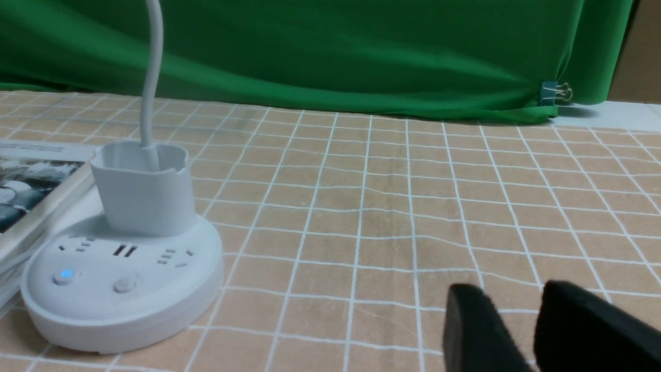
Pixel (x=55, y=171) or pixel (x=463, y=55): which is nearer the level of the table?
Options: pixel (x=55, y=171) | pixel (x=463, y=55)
pixel (x=55, y=171)
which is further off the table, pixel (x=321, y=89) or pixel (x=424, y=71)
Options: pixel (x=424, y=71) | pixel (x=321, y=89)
pixel (x=424, y=71)
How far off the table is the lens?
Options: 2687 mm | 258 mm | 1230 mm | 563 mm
258 mm
